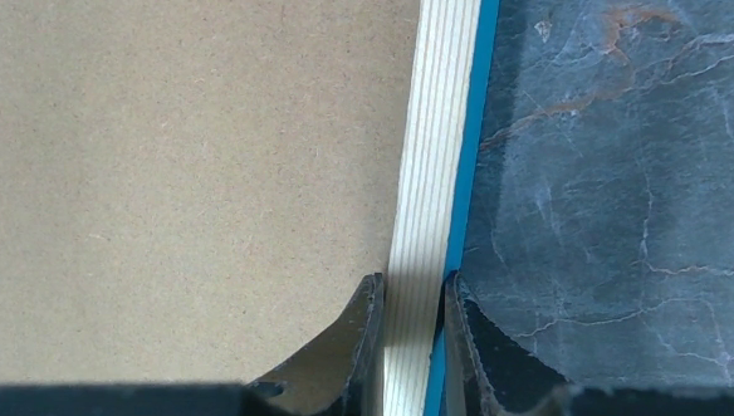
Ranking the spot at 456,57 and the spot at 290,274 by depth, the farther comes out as the spot at 290,274.
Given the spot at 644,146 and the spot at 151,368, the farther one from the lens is the spot at 151,368.
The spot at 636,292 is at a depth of 13.5cm.
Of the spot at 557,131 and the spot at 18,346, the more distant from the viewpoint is the spot at 18,346.
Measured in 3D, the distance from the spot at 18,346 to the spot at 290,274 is 12.9cm.
